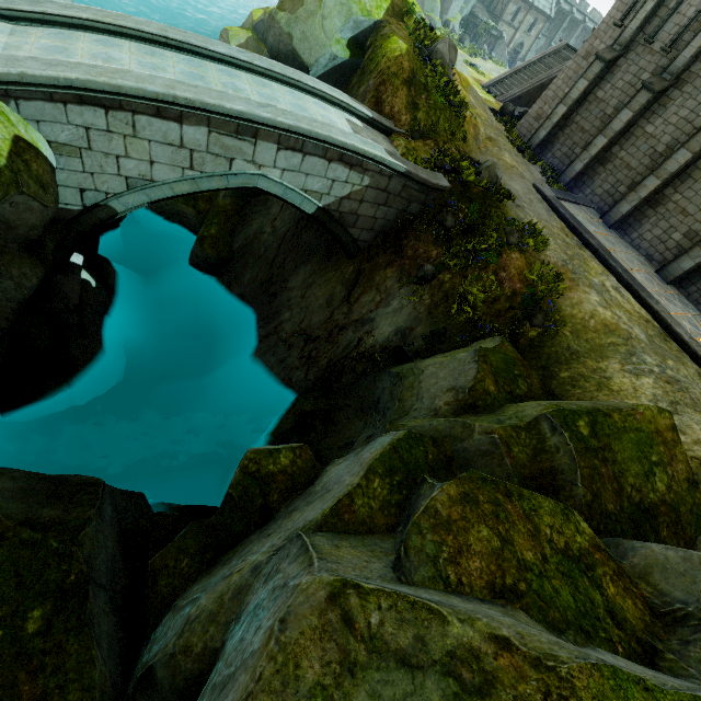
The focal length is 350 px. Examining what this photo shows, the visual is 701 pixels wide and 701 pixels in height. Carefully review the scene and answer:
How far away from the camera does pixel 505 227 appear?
37.8 ft

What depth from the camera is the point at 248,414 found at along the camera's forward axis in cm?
1421

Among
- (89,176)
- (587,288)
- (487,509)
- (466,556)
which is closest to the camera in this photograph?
(466,556)

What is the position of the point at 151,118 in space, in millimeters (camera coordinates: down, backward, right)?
(-4949, -7488, -4247)

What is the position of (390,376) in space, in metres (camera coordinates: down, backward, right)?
(0.82, -11.21, 1.28)

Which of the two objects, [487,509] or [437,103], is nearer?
[487,509]

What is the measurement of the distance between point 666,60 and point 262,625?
75.1 ft

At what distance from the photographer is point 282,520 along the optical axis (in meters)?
6.52

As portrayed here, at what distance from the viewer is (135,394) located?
1384 centimetres

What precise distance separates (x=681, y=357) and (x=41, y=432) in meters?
20.4

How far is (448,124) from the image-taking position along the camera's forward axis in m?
13.1

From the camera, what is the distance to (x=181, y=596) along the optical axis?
6152mm

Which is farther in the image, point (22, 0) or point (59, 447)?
point (59, 447)

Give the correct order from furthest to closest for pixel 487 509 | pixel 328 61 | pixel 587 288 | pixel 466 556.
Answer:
pixel 328 61
pixel 587 288
pixel 487 509
pixel 466 556

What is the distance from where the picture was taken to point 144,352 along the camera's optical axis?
1459 centimetres

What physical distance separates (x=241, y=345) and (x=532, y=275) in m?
11.4

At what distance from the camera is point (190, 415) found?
1380cm

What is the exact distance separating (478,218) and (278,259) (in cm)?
787

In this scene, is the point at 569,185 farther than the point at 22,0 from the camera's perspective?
Yes

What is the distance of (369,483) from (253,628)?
2.69 metres

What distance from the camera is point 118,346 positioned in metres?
13.0

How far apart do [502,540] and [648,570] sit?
2.38 metres

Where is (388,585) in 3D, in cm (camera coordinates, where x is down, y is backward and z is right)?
(236, -352, 38)
